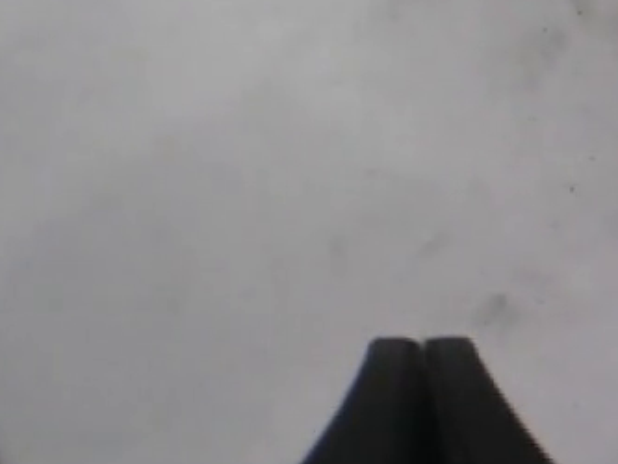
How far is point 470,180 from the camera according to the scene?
0.228 metres

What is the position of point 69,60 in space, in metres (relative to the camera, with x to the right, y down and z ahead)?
(-0.076, -0.055, 0.300)

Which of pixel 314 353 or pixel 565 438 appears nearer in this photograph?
pixel 565 438

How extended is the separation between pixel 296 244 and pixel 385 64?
0.056m

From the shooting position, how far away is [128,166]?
277 mm

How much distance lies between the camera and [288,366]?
23.5 centimetres

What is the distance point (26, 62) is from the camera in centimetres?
30.8

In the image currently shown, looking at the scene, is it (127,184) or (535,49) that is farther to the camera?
(127,184)

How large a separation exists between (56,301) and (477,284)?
4.88 inches

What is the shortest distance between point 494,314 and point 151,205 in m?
0.107

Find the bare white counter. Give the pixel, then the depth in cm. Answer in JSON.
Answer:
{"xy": [385, 28], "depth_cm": 25.3}

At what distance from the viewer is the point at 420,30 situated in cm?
24.8

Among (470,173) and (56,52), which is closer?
(470,173)

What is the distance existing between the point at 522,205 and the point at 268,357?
2.96 inches

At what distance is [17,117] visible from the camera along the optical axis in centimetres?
30.2

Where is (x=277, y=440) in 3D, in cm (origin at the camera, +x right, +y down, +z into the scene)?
(-0.7, 5.1, 23.0)

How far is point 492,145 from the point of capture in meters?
0.228

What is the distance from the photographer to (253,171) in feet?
0.844
